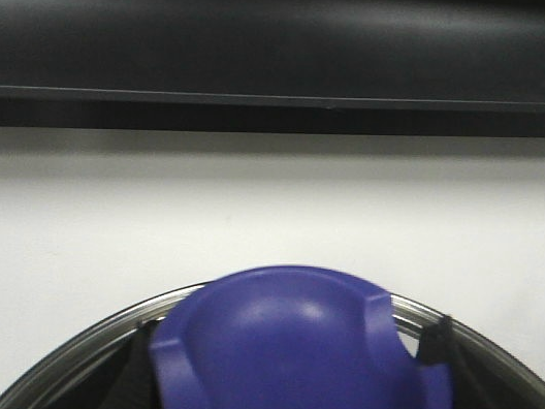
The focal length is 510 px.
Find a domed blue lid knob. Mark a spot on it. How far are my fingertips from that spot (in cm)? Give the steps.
Where the fingertips would meet: pixel (295, 358), depth ≈ 11.6 cm
Domed blue lid knob: pixel (290, 381), depth ≈ 11.1 cm
Ahead = object depth − fingertip depth = 11.1 − 11.6 = -0.5 cm
Right of the fingertips ≈ -0.1 cm
Down from the fingertips ≈ 0.3 cm
Total distance = √(ahead² + right² + down²) = √((-0.5)² + (-0.1)² + 0.3²) = 0.6 cm
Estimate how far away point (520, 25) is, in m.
0.354
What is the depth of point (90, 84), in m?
0.291
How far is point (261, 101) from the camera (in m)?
0.300
